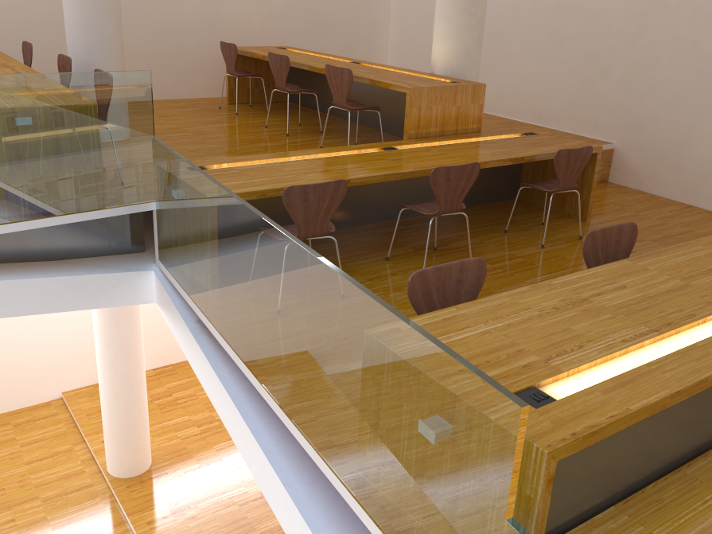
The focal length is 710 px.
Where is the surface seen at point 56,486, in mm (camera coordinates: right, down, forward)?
(-2889, 2119, 6886)

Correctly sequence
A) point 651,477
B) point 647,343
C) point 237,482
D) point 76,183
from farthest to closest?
point 237,482 → point 76,183 → point 647,343 → point 651,477

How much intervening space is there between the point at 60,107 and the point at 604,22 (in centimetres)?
500

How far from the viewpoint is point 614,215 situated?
18.9ft

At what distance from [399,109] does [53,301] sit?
11.7 ft

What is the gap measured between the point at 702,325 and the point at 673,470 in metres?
0.56

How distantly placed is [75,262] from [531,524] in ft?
10.9

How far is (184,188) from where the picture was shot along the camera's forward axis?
3696 mm

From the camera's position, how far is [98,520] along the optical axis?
6493 millimetres

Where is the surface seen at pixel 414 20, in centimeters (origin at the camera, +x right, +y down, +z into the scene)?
(72, -308, 873)

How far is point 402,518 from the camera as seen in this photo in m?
2.18

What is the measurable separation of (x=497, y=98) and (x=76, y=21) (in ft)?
14.6

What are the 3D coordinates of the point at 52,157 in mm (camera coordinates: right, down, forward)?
(-1641, -589, 3811)

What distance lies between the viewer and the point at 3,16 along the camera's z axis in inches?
263

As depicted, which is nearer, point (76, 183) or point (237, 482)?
point (76, 183)

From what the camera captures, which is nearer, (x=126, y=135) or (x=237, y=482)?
(x=126, y=135)

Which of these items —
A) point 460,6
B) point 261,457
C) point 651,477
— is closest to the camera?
point 651,477

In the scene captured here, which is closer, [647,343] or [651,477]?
[651,477]

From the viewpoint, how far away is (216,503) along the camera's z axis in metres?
6.67

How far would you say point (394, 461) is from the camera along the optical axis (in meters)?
2.16

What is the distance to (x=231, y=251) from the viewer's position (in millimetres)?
3194

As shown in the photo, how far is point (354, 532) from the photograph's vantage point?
272cm

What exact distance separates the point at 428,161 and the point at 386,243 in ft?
2.15
